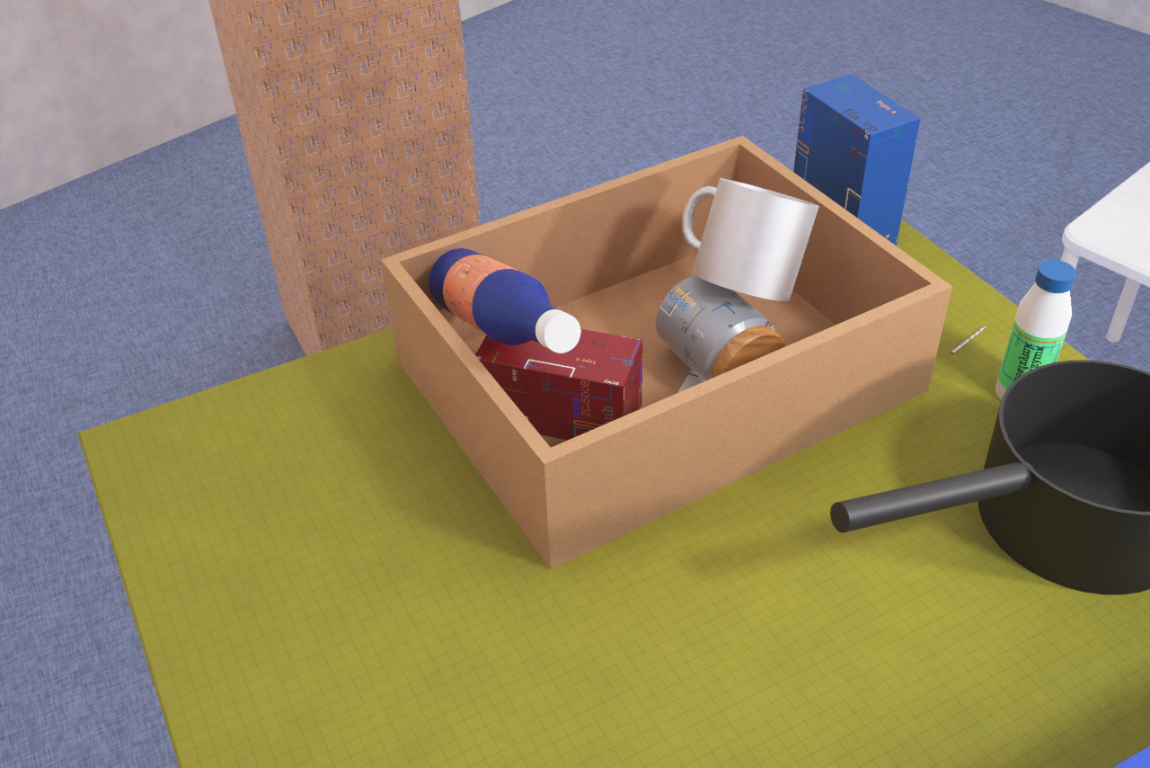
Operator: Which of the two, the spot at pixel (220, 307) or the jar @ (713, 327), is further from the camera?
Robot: spot at pixel (220, 307)
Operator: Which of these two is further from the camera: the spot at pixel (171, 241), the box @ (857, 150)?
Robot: spot at pixel (171, 241)
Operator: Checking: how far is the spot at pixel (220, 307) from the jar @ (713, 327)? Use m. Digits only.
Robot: 1.94
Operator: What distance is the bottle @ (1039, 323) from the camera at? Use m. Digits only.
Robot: 1.00
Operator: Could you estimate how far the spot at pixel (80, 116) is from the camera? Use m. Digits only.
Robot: 3.09
